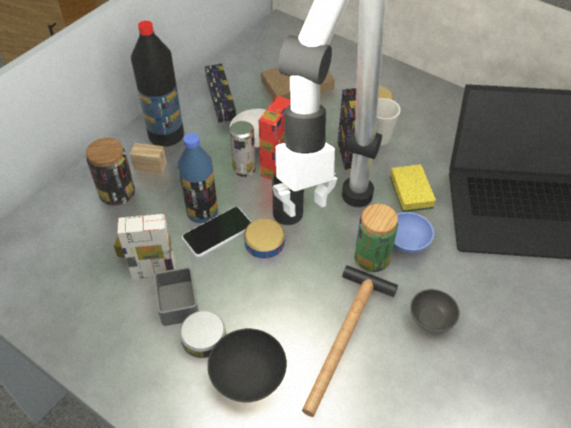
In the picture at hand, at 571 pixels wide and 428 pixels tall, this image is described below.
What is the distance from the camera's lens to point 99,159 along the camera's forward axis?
131.3 centimetres

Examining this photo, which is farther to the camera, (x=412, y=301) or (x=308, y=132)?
(x=412, y=301)

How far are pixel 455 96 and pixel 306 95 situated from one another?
0.90 meters

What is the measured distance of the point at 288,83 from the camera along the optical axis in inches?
64.31

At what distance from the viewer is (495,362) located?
1.18 m

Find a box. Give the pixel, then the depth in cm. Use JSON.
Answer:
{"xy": [146, 245], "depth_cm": 121.1}

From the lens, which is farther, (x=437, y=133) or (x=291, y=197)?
(x=437, y=133)

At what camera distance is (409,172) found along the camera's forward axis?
1.44 meters

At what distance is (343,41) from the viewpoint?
1.80 metres

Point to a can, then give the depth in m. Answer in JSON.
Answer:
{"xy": [201, 333], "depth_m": 1.178}

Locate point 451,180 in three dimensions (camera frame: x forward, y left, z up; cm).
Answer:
(145.3, -37.7, 7.6)

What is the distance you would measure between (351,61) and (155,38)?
2.004ft

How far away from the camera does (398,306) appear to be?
49.45 inches

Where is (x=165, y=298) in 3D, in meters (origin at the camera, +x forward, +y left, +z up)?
(1.262, 0.237, -0.167)

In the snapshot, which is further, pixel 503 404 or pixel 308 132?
pixel 503 404

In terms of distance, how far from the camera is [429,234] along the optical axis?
1341 mm

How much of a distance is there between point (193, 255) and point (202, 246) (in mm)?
26

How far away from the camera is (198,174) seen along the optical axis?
4.153ft

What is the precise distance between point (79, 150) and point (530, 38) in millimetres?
1092
